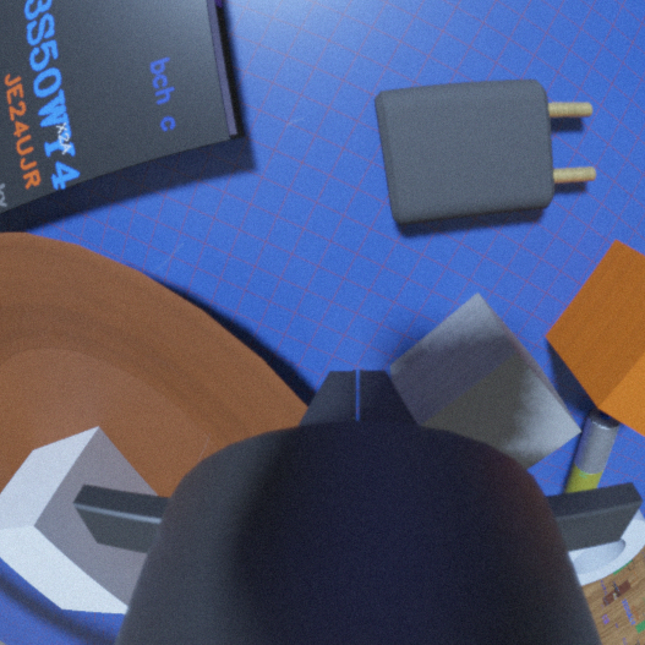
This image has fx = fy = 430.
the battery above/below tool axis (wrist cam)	down by 0.048 meters
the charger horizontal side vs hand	right
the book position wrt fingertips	left by 0.085 meters; up by 0.081 meters; forward by 0.015 meters
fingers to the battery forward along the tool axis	0.017 meters
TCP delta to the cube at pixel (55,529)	left by 0.104 meters; down by 0.053 meters; back by 0.024 meters
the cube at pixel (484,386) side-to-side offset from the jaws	right by 0.031 meters
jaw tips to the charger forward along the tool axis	0.017 meters
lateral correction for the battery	right
